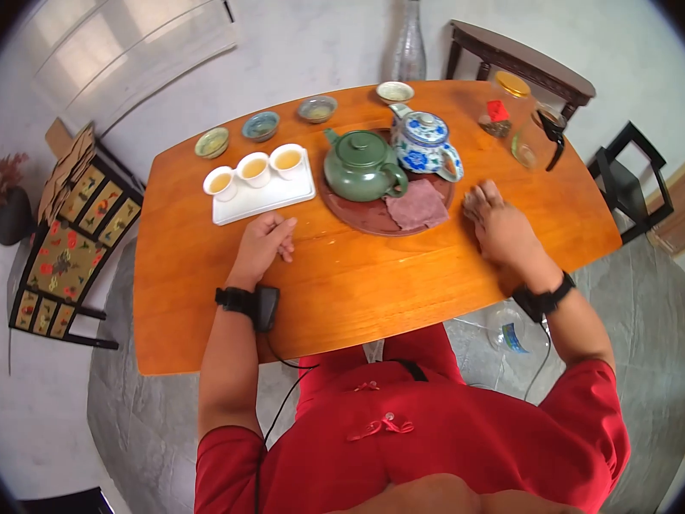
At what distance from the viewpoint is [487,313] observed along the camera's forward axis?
1.062m

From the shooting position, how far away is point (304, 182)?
1.552 feet

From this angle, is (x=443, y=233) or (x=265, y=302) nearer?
(x=265, y=302)

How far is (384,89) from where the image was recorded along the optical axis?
0.537 meters

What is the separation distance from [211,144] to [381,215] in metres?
0.436

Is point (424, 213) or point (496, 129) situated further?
point (496, 129)

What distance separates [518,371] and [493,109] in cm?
116.2

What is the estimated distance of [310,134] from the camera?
0.541 metres

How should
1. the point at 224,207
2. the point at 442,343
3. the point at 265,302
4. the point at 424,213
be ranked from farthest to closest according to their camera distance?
1. the point at 442,343
2. the point at 224,207
3. the point at 424,213
4. the point at 265,302

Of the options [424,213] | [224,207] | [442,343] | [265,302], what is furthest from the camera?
[442,343]

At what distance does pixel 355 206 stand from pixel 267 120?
32.6cm

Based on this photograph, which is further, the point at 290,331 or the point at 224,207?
the point at 224,207

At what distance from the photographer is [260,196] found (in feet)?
1.543

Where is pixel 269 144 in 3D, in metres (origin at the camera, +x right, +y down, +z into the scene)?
(-0.163, -0.251, 0.537)

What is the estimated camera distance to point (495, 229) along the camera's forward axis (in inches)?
13.63

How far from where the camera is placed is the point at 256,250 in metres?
0.381

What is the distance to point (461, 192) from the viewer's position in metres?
0.458

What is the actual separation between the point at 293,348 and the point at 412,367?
22.3 centimetres

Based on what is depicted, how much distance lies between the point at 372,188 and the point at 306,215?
130mm

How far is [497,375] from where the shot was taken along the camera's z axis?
3.270 feet

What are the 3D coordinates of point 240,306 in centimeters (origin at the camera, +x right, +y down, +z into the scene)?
(-15.0, 7.1, 36.1)

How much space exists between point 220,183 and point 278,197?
114mm

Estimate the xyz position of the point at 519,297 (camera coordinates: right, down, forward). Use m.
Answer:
(0.287, 0.063, 0.354)
